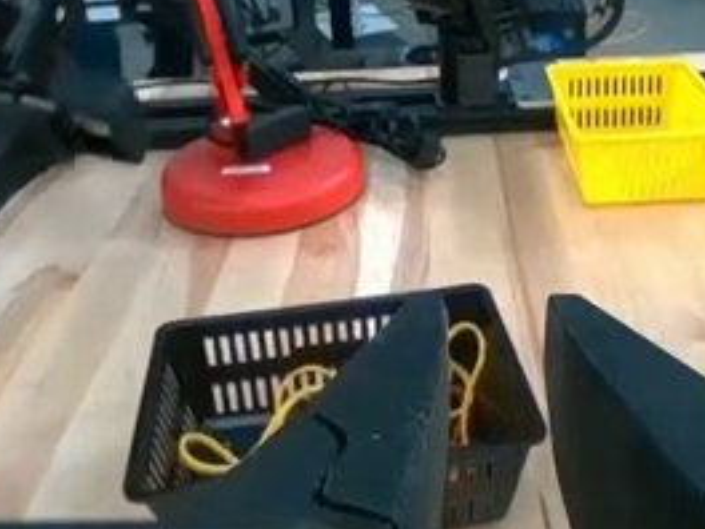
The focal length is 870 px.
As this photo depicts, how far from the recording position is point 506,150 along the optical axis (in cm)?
67.8

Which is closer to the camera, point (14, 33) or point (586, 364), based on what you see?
point (586, 364)

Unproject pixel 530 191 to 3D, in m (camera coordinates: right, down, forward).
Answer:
(0.129, -0.053, 0.618)

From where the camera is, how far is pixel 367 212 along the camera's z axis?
61.1 centimetres

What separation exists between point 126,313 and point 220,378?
0.423ft

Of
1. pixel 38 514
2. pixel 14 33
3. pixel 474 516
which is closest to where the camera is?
pixel 474 516

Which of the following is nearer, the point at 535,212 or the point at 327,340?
the point at 327,340

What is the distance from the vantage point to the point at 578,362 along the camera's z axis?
0.295 ft

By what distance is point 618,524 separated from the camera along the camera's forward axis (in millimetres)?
81

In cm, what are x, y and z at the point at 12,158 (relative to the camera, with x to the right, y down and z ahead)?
(-17.0, -5.4, 45.2)

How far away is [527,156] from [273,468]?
24.69 inches

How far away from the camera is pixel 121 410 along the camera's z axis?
0.450 metres

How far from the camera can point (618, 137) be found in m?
0.555

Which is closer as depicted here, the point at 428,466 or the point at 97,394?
the point at 428,466

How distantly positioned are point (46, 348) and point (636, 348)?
1.509ft

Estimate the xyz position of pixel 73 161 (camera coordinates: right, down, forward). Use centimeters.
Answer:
(-22.8, -8.6, 73.5)

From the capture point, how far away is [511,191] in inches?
24.45

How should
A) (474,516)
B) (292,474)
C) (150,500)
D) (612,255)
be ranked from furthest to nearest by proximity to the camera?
(612,255)
(474,516)
(150,500)
(292,474)

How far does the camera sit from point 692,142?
21.70 inches

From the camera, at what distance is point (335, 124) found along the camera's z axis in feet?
2.253

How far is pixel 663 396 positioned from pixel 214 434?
0.360 meters
